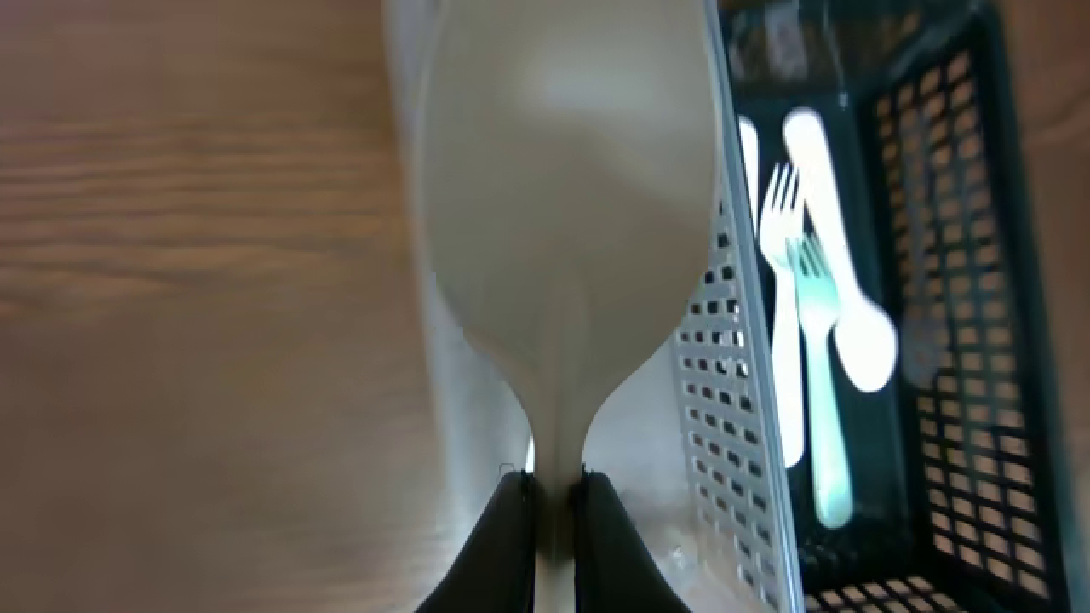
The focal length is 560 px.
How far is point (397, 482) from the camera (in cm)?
28.8
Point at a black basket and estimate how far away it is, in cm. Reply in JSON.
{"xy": [959, 538], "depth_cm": 26.8}
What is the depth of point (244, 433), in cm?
28.3
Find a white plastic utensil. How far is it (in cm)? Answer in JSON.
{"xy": [864, 334], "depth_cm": 29.8}
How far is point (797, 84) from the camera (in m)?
0.299
